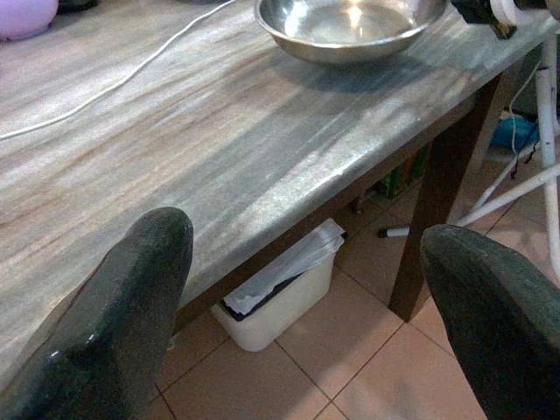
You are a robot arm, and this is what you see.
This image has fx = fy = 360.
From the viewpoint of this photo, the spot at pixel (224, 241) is 18.7cm away.
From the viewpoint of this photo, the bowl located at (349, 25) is 34.0cm away.
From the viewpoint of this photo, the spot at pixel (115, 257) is 7.0cm away.
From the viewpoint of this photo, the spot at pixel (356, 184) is 23.8cm away.
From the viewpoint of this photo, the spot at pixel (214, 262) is 18.0cm away.
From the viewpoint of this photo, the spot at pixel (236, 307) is 68.4cm away.
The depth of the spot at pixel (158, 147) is 25.2cm.
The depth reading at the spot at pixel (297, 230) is 21.5cm.
